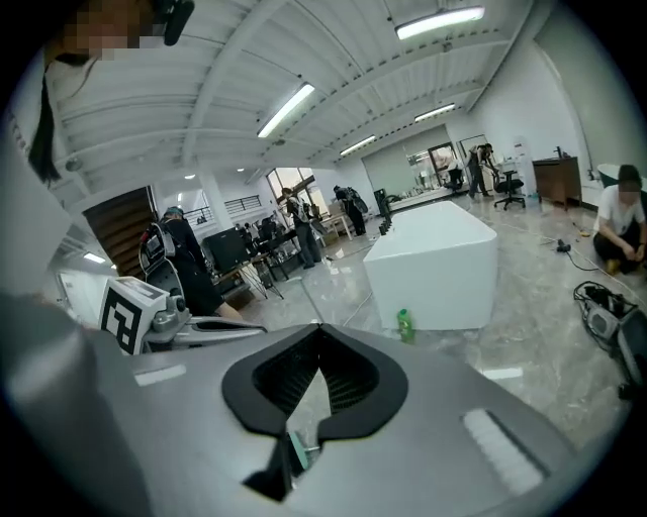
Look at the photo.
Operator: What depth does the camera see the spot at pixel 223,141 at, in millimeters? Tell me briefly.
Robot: The spot at pixel 223,141 lies at roughly 2012 millimeters from the camera.
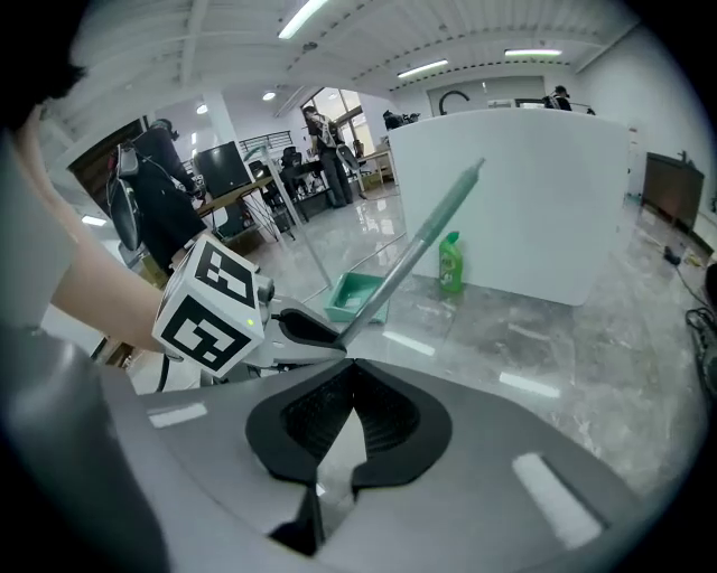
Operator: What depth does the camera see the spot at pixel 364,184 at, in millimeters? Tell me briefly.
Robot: The spot at pixel 364,184 lies at roughly 3507 millimeters from the camera.
